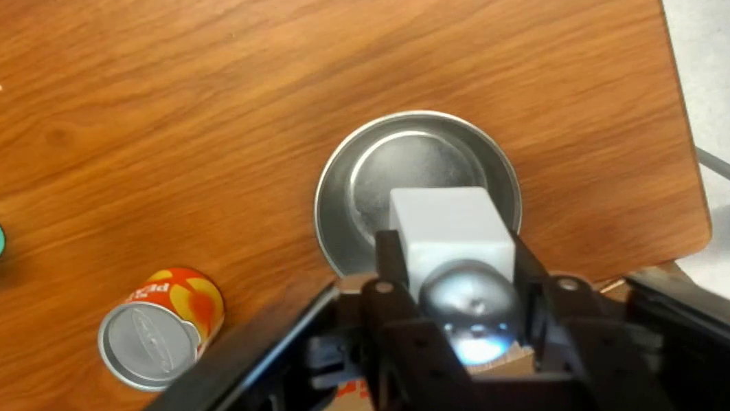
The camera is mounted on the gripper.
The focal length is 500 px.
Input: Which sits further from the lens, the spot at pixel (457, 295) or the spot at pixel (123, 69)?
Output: spot at pixel (123, 69)
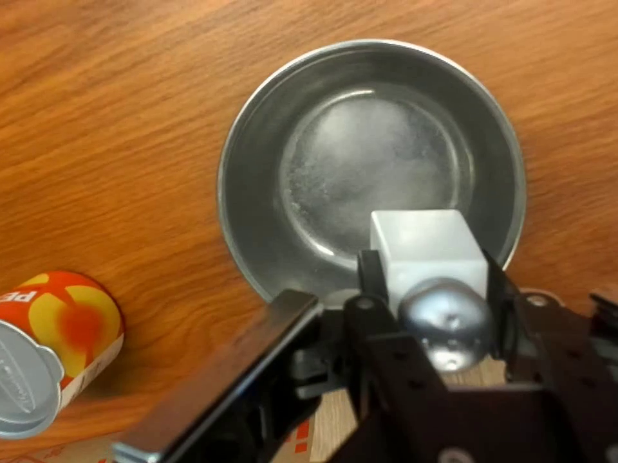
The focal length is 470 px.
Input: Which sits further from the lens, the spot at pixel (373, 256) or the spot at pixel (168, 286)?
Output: spot at pixel (168, 286)
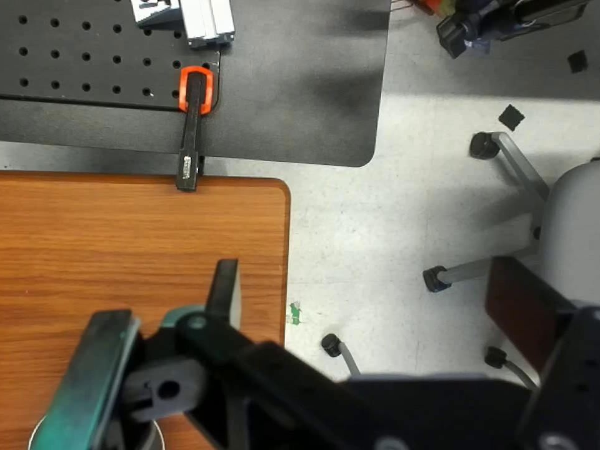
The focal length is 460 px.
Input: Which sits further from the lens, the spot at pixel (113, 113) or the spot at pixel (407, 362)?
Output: spot at pixel (407, 362)
